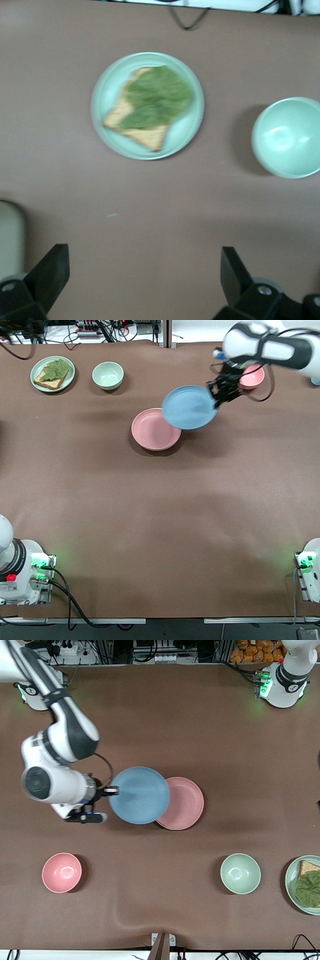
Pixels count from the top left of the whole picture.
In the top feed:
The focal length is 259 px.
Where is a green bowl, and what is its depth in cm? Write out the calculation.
Position in the image: (295, 137)
Endpoints: (295, 96), (295, 178)
Span in pixels = 178 - 96 = 82 px
True span ≈ 13.9 cm
Distance = focal length · true span / span in pixels = 259 · 13.9 / 82 = 43.9 cm
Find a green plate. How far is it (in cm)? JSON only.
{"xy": [104, 100], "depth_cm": 48.5}
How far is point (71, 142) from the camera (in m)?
0.504
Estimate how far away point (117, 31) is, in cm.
50.1
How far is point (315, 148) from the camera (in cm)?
45.7
